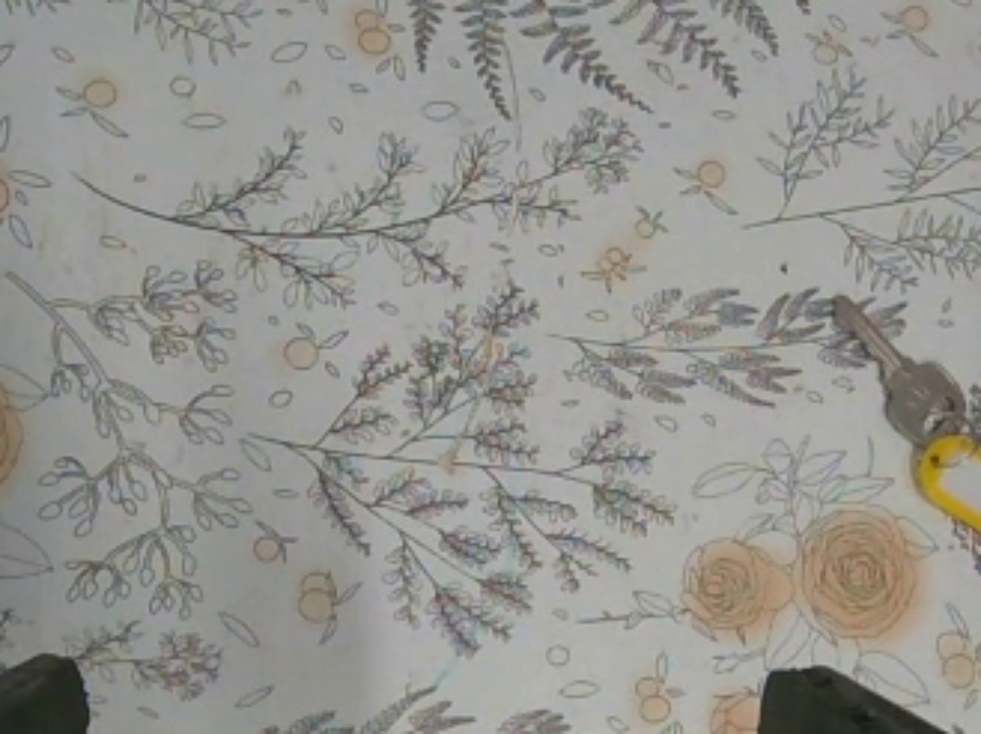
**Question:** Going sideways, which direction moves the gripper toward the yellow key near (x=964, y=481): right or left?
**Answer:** Right

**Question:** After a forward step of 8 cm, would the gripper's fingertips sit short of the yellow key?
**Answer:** Yes

